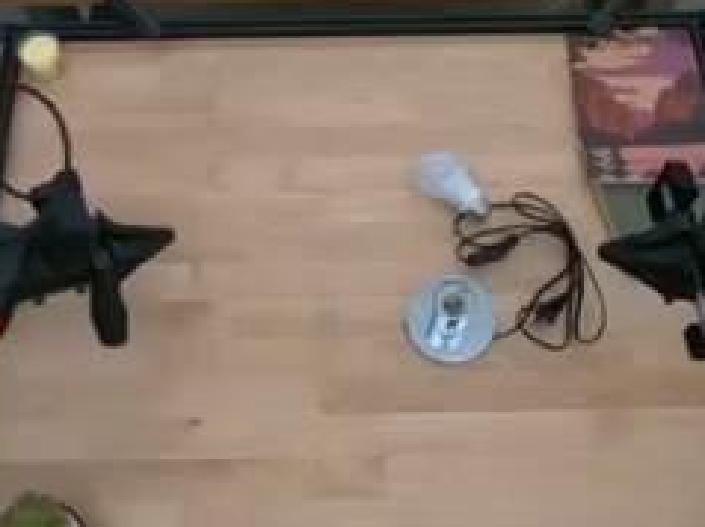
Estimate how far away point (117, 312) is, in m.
0.858
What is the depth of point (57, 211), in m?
0.857
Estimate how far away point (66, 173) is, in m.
0.952
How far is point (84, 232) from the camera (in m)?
0.860
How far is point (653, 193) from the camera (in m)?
0.926
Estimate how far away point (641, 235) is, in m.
0.849
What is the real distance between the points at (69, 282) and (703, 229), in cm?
59.2
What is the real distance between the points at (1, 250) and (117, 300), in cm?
11.5
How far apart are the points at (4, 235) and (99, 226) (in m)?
0.133
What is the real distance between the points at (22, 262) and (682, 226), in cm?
60.3
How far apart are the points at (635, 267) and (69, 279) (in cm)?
52.4
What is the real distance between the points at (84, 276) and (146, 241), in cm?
7.0
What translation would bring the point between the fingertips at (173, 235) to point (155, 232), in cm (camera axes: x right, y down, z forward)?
-1.6, -0.4, -1.2
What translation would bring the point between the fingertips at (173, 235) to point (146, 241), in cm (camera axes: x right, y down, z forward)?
-2.2, 0.4, -2.3
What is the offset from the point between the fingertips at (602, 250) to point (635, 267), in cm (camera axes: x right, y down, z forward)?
2.8, 1.6, -0.3
